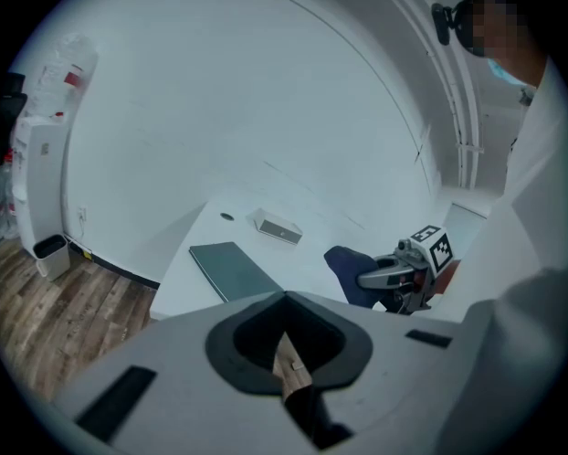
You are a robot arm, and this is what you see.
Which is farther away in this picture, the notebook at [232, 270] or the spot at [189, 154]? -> The spot at [189, 154], by depth.
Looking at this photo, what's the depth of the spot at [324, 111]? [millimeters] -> The spot at [324, 111] sits about 623 millimeters away.
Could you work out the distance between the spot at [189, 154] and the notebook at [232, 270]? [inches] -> About 23.1 inches, straight-line.
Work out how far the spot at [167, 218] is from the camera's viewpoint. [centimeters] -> About 59.3 centimeters.
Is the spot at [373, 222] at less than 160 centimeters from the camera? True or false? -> True.
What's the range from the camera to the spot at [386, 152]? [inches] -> Around 34.6 inches.
